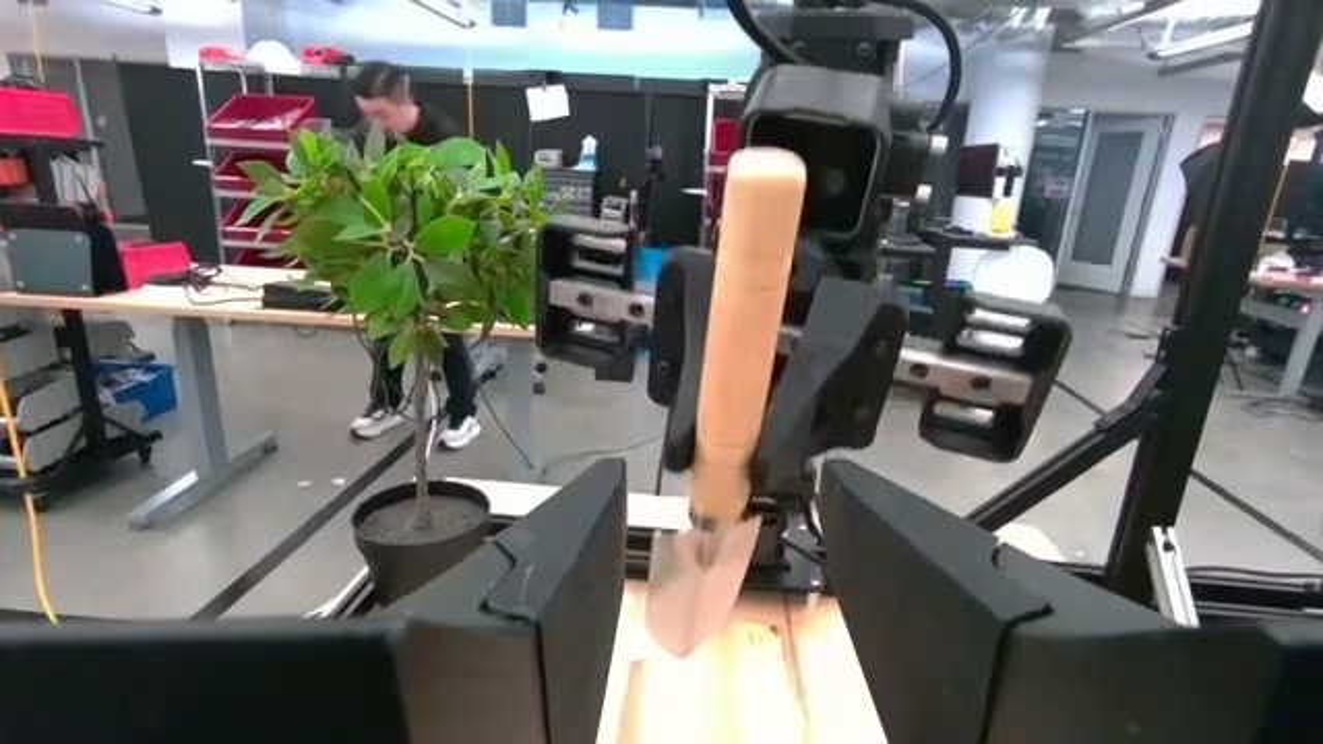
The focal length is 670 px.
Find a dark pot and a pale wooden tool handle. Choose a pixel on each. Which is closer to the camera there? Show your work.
Dark pot: pixel (406, 554), depth ≈ 56.1 cm
Pale wooden tool handle: pixel (765, 174), depth ≈ 13.4 cm
Depths: 13.4 < 56.1
Closer: pale wooden tool handle
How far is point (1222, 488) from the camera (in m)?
3.024
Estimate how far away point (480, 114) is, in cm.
471.6
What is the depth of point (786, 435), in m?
0.174
